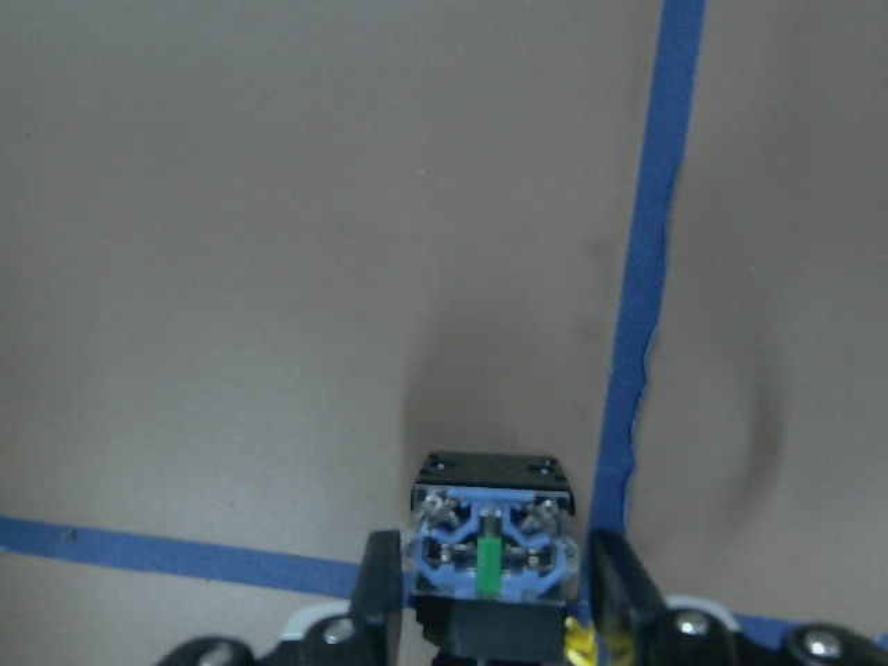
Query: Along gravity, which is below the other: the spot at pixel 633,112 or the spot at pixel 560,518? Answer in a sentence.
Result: Of the spot at pixel 633,112 and the spot at pixel 560,518, the spot at pixel 633,112 is lower.
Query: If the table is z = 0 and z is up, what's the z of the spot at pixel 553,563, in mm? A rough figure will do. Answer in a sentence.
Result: Measured up from the table, the spot at pixel 553,563 is at 30 millimeters.
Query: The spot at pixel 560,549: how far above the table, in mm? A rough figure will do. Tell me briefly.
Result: The spot at pixel 560,549 is 30 millimeters above the table.
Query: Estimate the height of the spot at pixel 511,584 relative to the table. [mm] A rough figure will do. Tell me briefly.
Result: The spot at pixel 511,584 is 31 millimeters above the table.
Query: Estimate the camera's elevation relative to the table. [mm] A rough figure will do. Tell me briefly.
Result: The lens's height over the table is 157 millimeters.
